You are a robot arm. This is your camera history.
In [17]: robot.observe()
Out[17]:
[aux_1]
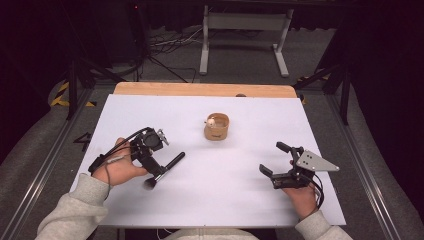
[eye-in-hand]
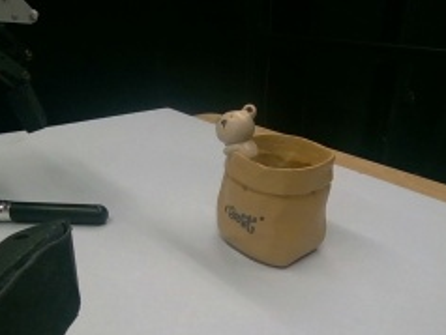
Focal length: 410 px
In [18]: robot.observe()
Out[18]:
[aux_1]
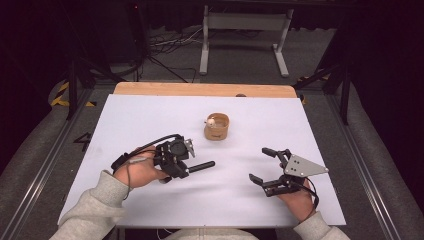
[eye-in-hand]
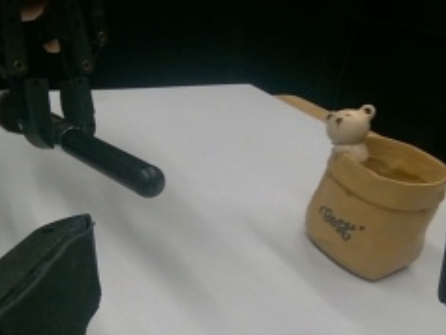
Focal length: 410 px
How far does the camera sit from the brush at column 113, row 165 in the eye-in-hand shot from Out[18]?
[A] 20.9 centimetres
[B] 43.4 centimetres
[A] 20.9 centimetres
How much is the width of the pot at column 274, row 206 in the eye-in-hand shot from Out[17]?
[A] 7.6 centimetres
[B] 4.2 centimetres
[A] 7.6 centimetres
